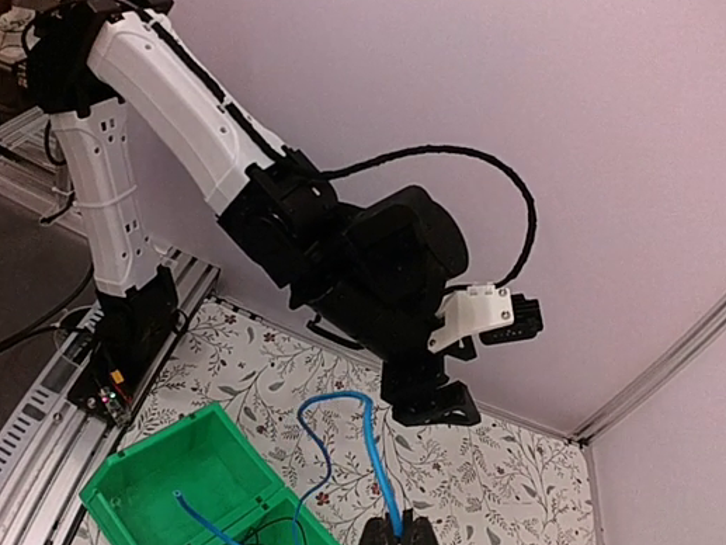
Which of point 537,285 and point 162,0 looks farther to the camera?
point 537,285

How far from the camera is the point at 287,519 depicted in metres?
0.455

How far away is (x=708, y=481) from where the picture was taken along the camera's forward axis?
50.5 cm

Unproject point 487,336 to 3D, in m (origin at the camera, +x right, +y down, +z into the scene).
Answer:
(0.100, 0.051, 0.373)

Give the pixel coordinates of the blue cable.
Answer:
(377, 464)

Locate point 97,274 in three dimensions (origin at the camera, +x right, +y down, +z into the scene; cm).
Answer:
(-27.6, 0.0, 44.6)

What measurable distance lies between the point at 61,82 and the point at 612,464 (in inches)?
36.81

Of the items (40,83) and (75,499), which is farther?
(75,499)

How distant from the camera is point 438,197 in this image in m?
0.606

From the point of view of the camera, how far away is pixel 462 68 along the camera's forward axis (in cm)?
50.4

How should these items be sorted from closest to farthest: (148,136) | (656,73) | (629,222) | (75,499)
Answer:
(75,499) < (656,73) < (629,222) < (148,136)

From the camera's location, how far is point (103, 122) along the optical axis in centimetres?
37.5

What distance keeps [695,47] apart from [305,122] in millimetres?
487

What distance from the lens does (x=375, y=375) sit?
71.5 centimetres

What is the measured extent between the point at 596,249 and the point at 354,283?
0.415m

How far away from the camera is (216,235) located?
28.04 inches

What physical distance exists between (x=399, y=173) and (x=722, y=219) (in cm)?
45.9

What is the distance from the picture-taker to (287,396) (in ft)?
2.053
